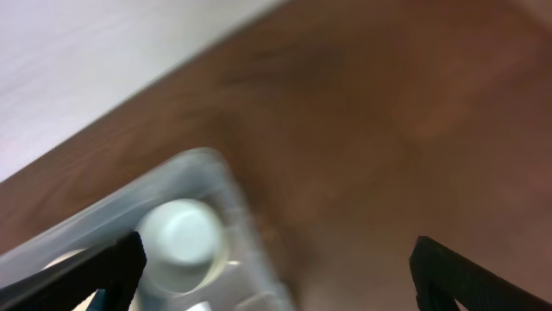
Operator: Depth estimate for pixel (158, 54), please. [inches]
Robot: Estimated at 17.7 inches.
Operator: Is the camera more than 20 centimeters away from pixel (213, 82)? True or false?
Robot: true
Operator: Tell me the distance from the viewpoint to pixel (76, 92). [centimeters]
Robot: Roughly 42.3 centimeters.
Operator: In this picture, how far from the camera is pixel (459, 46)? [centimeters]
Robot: I'd say 43.3 centimeters.
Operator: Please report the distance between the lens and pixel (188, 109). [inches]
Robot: Approximately 19.1 inches.
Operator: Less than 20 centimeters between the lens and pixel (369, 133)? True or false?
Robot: false
